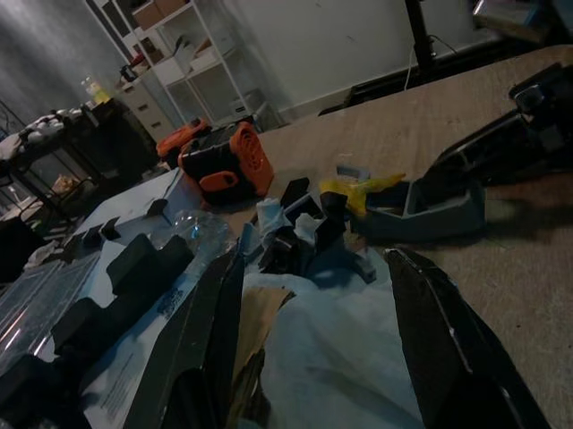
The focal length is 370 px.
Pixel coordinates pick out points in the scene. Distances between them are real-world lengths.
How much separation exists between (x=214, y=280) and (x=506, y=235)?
214mm

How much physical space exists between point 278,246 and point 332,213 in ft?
0.141

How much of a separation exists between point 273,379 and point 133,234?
33.7 cm

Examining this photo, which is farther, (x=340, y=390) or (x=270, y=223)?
(x=270, y=223)

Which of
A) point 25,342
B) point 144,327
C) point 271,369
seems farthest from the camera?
point 25,342

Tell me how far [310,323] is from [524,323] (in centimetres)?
11.3

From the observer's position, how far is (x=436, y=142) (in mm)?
352

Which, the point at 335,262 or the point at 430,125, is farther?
the point at 430,125

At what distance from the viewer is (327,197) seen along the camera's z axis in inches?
9.96

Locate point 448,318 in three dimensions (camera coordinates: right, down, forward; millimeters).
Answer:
(33, 22, 75)

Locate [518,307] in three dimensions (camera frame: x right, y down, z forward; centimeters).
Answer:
(12.4, 5.1, 19.4)

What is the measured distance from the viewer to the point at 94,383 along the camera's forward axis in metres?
0.220

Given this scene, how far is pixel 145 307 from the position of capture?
23.1cm

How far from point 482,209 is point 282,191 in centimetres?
22.6

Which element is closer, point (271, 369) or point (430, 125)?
point (271, 369)

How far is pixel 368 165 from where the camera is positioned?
0.376 meters

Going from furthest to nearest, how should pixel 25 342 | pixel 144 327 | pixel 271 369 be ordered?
pixel 25 342 > pixel 144 327 > pixel 271 369

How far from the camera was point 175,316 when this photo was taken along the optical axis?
7.9 cm

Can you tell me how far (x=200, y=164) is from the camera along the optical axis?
1.374ft

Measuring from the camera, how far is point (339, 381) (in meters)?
0.171

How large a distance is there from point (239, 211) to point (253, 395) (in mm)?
279

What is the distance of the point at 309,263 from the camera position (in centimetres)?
24.9

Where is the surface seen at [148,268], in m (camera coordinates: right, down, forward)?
(-0.085, 0.033, 0.217)
